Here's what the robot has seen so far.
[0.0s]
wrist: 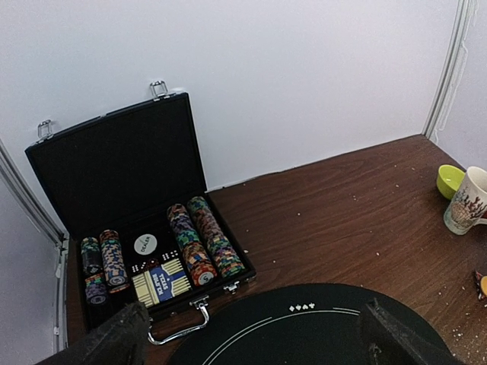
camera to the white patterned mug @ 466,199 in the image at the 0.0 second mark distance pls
about 0.403 m

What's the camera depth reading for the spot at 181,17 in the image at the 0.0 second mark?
about 0.333 m

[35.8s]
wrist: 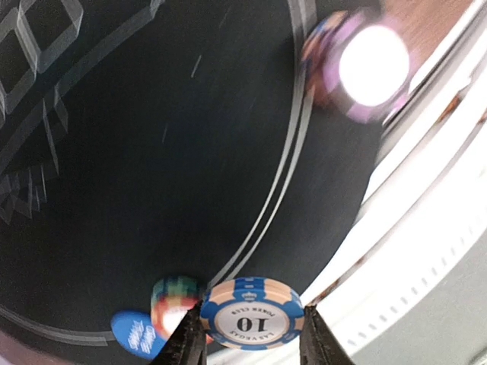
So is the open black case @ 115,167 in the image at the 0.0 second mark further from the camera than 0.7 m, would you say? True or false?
false

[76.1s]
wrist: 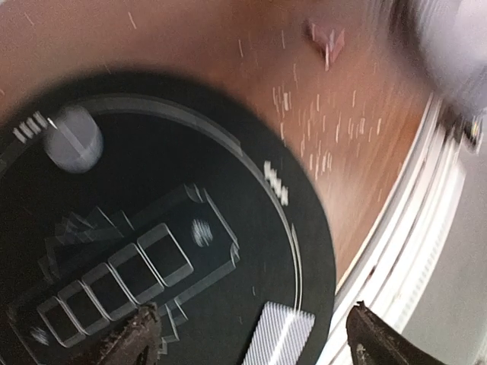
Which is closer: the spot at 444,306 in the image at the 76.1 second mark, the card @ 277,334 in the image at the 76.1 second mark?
the card @ 277,334 in the image at the 76.1 second mark

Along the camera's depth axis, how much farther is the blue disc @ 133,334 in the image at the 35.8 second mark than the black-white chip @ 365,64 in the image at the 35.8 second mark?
about 0.071 m

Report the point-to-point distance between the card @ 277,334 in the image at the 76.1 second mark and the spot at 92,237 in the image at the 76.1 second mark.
about 0.218 m

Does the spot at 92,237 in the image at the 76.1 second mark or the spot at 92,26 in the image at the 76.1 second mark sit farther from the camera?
the spot at 92,26 in the image at the 76.1 second mark

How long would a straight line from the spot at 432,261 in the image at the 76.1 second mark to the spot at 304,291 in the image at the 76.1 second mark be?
about 0.230 m

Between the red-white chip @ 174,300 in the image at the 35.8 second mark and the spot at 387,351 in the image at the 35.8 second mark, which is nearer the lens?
the red-white chip @ 174,300 in the image at the 35.8 second mark

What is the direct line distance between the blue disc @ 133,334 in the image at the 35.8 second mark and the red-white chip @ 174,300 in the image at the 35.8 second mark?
about 0.064 m

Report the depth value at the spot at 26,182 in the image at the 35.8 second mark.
about 0.113 m

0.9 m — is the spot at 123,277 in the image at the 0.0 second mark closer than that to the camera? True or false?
true

